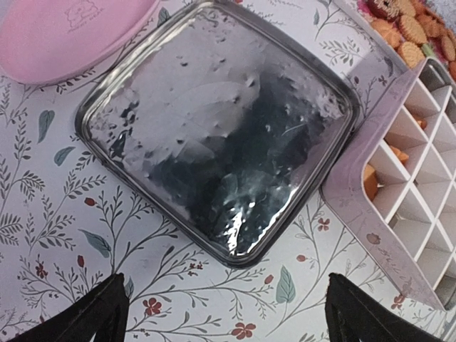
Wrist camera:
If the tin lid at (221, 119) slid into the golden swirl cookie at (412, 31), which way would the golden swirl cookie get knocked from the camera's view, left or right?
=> right
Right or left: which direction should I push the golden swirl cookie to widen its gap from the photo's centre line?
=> right
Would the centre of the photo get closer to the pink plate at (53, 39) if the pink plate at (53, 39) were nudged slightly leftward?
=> no
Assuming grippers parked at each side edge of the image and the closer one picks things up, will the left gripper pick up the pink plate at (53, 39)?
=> yes
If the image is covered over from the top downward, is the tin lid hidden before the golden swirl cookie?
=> no
